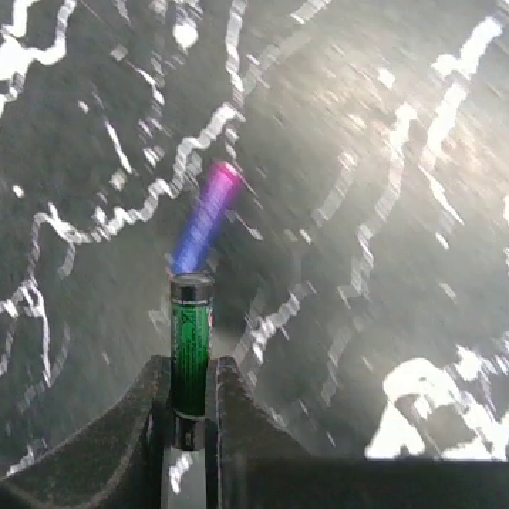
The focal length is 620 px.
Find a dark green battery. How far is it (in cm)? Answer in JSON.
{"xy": [189, 285], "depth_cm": 14.4}
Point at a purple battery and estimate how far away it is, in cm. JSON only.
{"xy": [223, 184], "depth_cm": 21.1}
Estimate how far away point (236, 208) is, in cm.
22.1
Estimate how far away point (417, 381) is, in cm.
23.0
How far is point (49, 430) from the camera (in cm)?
24.8
